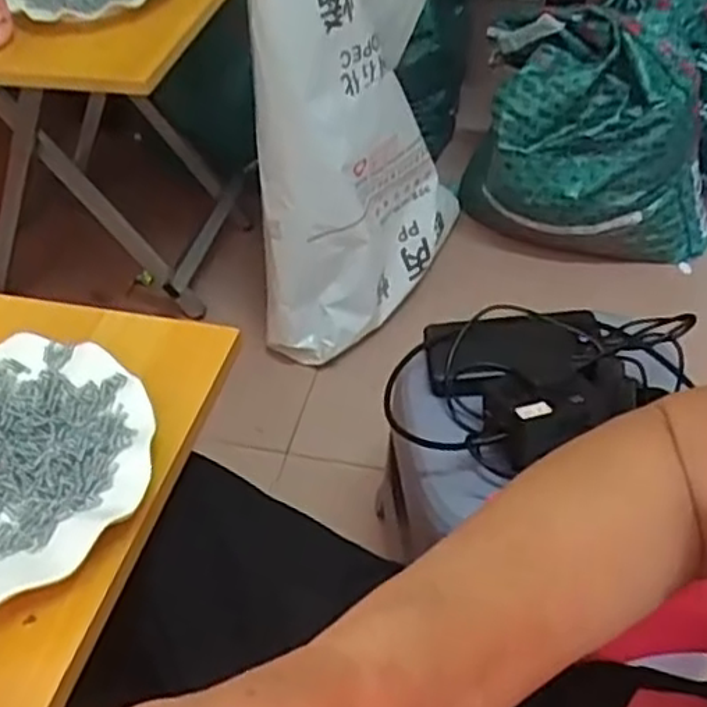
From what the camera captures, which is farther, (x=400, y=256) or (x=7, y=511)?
(x=400, y=256)

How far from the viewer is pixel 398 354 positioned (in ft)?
3.792

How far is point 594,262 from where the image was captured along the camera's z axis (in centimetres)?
120.0

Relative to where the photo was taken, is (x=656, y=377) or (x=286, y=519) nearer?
(x=286, y=519)

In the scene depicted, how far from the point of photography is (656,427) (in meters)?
0.346

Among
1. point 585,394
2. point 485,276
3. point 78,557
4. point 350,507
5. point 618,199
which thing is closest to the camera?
point 78,557

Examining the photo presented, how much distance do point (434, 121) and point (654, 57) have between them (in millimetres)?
358

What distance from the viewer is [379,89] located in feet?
3.205

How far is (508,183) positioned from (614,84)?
17.9 centimetres

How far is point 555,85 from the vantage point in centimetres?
106.6

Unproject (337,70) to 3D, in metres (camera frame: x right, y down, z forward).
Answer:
(-0.018, -0.314, 0.921)

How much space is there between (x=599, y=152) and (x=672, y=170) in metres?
0.121

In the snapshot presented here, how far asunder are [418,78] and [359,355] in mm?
437

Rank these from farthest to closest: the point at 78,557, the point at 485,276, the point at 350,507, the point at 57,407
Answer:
the point at 485,276 → the point at 350,507 → the point at 57,407 → the point at 78,557

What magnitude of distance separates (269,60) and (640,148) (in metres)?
0.503

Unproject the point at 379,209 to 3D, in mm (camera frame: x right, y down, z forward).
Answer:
(33, -184, 1063)

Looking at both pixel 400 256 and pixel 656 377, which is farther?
pixel 400 256

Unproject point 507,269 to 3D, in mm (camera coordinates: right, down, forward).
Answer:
(231, -126, 1250)

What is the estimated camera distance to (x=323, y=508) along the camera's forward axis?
3.276ft

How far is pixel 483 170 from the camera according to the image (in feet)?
4.069

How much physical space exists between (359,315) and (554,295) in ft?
1.063

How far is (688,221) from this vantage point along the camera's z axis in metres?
1.176

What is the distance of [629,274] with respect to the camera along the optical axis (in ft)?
3.973
